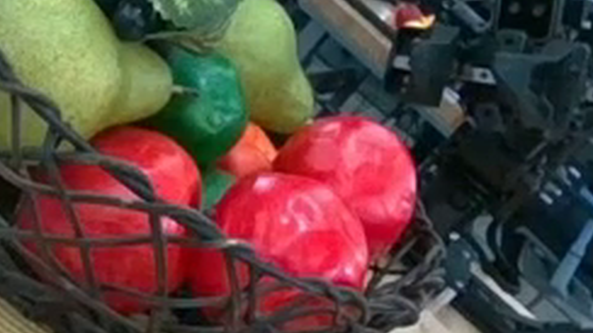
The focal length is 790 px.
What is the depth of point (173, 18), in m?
0.298
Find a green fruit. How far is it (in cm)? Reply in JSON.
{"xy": [35, 18], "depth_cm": 28.4}
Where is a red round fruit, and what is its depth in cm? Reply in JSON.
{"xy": [278, 212], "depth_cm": 33.9}
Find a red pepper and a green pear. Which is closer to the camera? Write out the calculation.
Red pepper: pixel (343, 151), depth ≈ 41.4 cm
Green pear: pixel (144, 69), depth ≈ 32.1 cm
Comparison: 32.1 < 41.4
Closer: green pear
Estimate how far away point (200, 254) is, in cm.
29.3
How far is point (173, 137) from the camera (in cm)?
37.3
